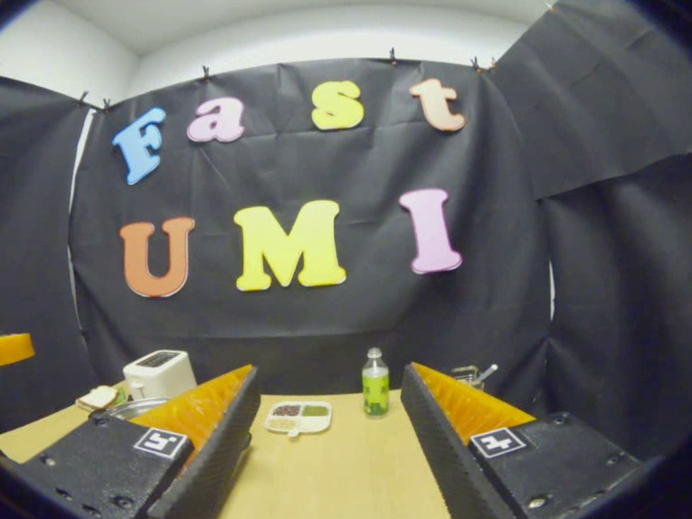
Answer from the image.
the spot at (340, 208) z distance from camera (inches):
37.1
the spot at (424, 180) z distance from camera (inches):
36.9
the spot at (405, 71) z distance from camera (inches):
38.5
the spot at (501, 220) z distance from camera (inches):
35.6
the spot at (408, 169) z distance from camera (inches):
37.0
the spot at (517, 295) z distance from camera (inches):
35.0
